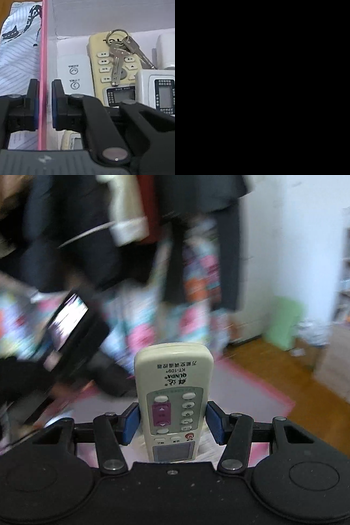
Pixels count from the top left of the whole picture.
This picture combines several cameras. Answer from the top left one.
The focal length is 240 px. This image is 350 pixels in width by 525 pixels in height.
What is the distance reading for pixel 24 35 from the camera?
1.008ft

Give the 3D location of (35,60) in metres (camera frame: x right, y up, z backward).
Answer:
(-0.061, 0.031, -0.276)

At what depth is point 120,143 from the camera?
0.238ft

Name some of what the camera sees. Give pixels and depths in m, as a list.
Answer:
- remote [108, 62]: 0.261 m

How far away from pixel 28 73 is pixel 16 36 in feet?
0.235

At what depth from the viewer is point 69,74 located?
264 mm

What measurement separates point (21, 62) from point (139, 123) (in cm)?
21.9

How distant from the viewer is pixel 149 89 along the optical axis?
0.710 feet

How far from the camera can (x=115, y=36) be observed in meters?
0.283

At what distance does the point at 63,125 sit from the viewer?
0.100 meters

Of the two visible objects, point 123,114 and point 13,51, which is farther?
point 13,51

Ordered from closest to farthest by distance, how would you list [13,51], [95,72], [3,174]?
[3,174] < [95,72] < [13,51]

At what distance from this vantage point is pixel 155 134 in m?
0.075

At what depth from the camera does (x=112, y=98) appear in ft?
0.774

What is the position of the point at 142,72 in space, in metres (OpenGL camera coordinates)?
(0.052, 0.012, -0.221)

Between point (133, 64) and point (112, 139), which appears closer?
point (112, 139)

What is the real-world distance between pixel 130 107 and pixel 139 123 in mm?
12

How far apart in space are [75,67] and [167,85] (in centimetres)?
10.6
